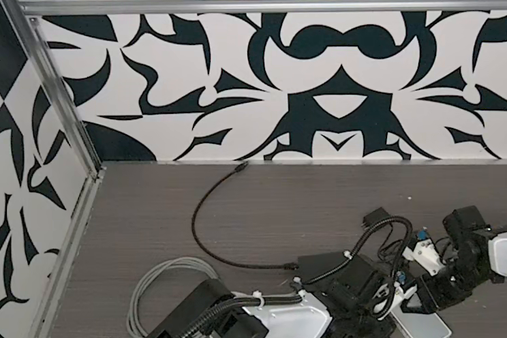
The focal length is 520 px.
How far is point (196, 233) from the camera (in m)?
1.12
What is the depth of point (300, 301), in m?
0.66
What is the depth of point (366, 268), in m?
0.79
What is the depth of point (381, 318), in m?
0.85
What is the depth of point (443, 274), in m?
0.88
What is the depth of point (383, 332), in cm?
85.9
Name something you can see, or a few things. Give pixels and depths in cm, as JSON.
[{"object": "grey coiled ethernet cable", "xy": [146, 279], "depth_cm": 101.6}]
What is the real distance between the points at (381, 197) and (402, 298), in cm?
36.1
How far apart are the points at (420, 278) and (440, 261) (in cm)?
6.2
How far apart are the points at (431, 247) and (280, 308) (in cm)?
39.6
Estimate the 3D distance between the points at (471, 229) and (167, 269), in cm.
58.8
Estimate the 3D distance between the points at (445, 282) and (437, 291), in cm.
2.4
